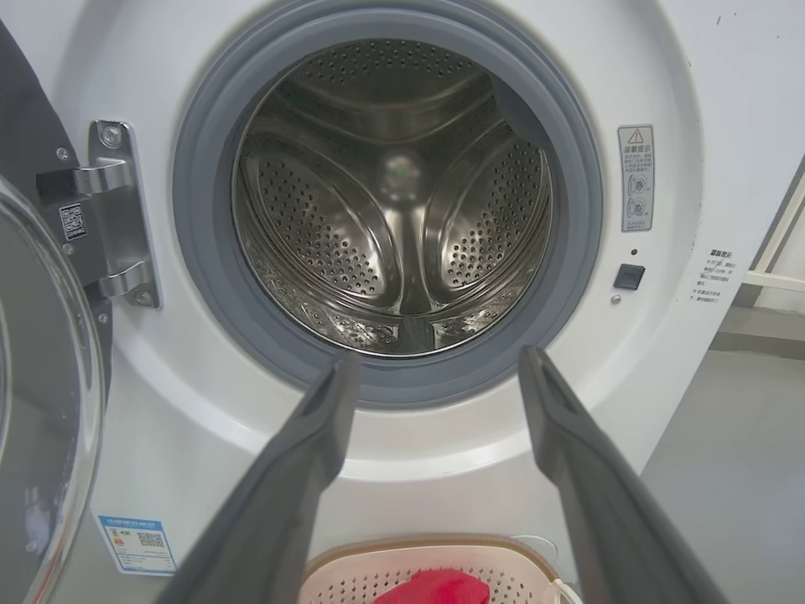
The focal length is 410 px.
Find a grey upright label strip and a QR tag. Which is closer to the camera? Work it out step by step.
Grey upright label strip: pixel (636, 179), depth ≈ 32.0 cm
QR tag: pixel (71, 222), depth ≈ 24.9 cm
Comparison: 24.9 < 32.0
Closer: QR tag
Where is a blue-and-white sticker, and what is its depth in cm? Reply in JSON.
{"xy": [137, 544], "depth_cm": 46.1}
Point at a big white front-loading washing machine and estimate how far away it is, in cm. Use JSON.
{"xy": [740, 126], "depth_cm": 28.8}
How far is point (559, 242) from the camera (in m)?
0.35
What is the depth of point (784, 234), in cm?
148.0
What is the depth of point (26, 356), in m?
0.20
